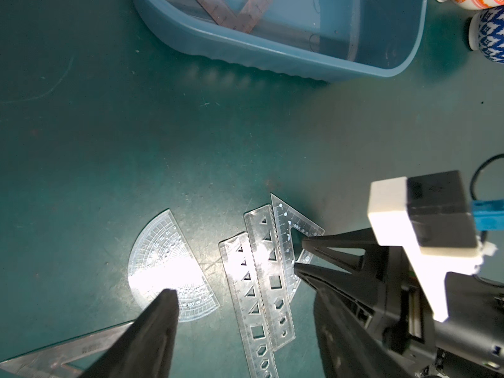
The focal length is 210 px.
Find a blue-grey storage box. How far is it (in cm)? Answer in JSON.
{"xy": [274, 49], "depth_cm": 13.1}
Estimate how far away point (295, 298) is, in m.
0.247
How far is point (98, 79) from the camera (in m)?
0.152
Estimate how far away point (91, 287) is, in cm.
16.4
